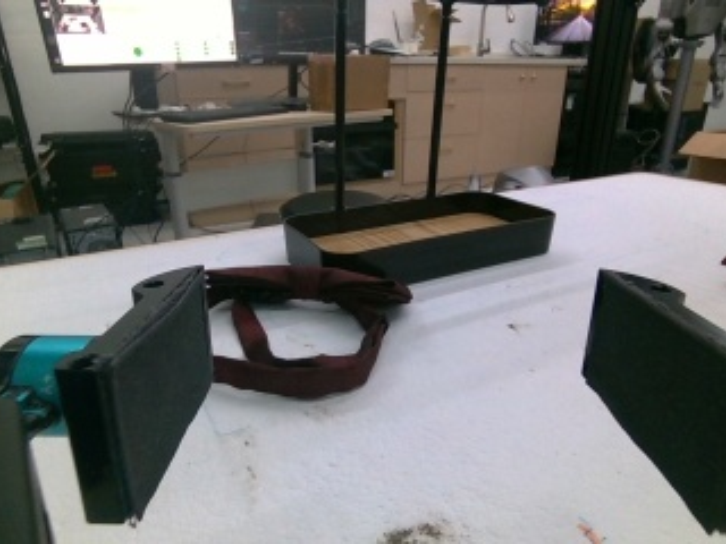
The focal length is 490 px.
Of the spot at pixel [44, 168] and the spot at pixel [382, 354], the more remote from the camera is the spot at pixel [44, 168].
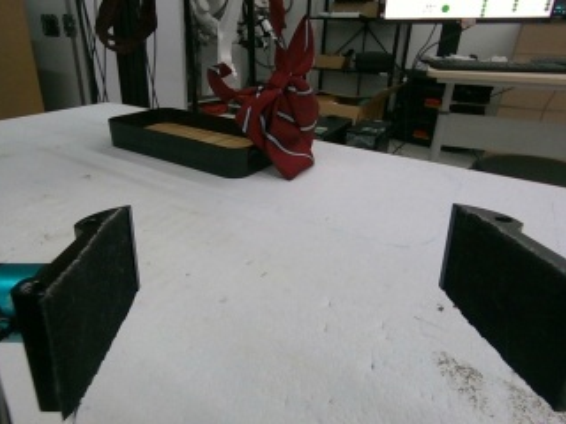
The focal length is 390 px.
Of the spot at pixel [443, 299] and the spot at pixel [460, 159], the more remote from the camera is the spot at pixel [460, 159].
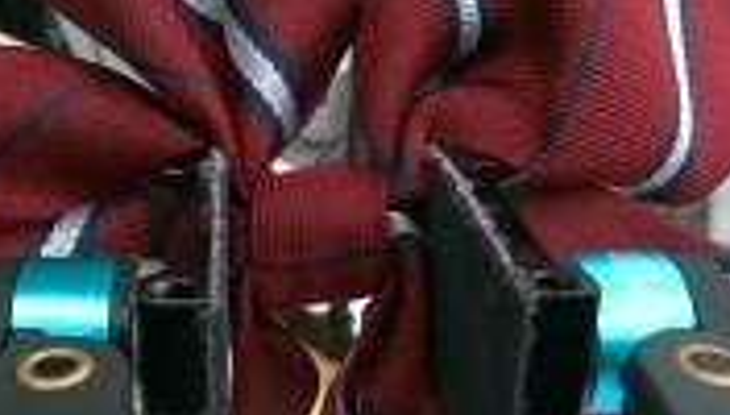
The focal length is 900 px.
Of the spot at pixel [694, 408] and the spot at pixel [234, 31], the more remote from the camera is the spot at pixel [234, 31].
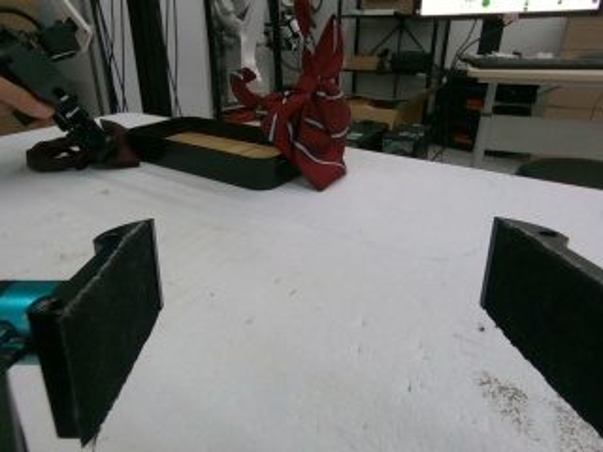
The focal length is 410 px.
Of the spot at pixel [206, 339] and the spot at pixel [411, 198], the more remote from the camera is the spot at pixel [411, 198].
